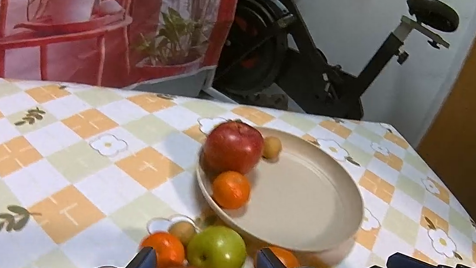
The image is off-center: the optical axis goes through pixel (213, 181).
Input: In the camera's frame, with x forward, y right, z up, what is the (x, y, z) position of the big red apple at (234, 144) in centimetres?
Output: (31.7, 3.0, 3.3)
